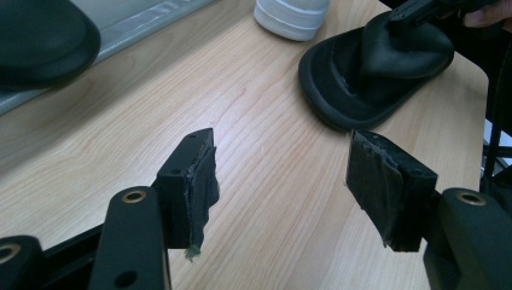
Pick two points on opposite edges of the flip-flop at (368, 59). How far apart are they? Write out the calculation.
Real span ≈ 10.1 cm
Endpoints: (346, 33), (403, 101)
Span in the image = √((403 - 346)² + (101 - 33)²) = 89 px
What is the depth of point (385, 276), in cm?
20.0
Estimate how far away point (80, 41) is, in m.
0.18
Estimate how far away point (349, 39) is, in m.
0.30
